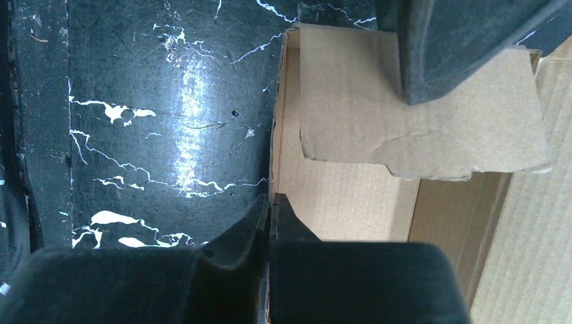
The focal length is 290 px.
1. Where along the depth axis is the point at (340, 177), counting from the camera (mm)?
About 173 mm.
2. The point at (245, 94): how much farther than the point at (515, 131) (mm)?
About 63 mm.
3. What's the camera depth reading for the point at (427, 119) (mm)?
About 94 mm.
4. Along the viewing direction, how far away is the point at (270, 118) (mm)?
About 164 mm.
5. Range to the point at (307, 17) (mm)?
About 151 mm.
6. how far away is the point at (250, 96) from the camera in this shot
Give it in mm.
About 160 mm.
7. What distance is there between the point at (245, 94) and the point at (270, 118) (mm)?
About 19 mm.
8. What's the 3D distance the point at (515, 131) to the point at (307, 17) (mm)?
About 108 mm.
